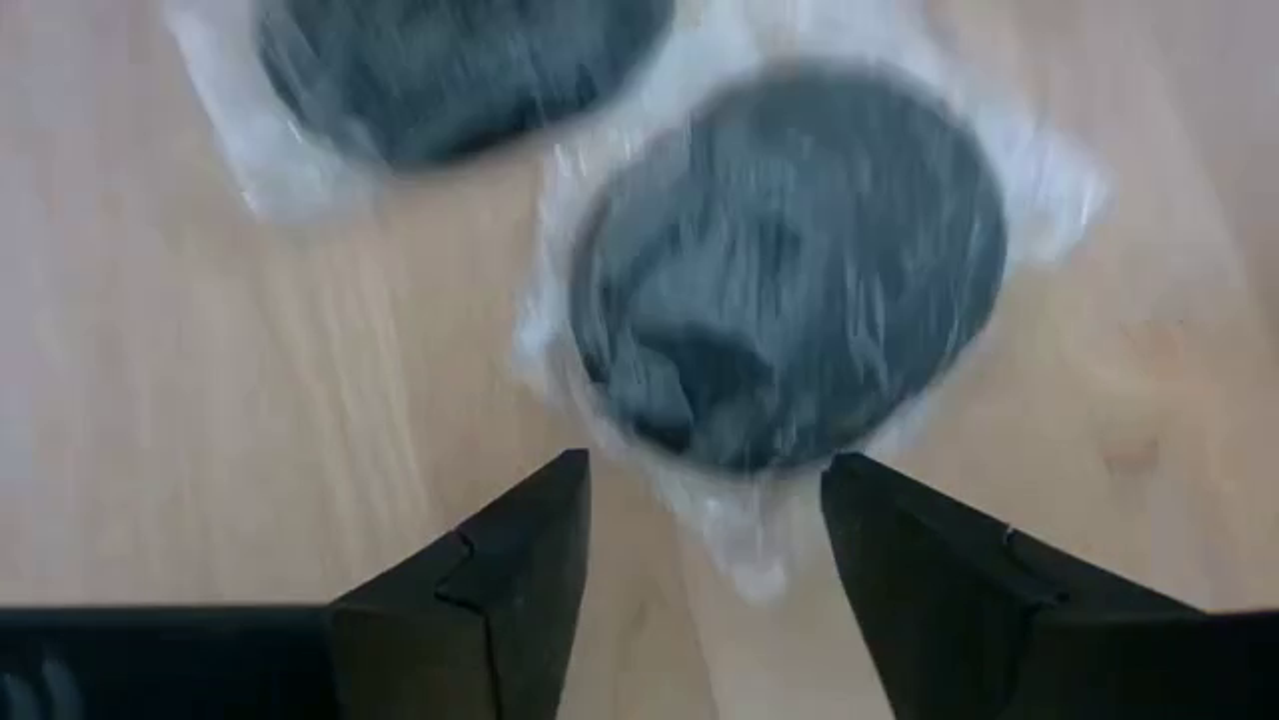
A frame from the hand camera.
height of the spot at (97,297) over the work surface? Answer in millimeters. 0 mm
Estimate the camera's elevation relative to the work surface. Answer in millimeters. 138 mm
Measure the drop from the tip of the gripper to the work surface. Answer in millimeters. 28 mm
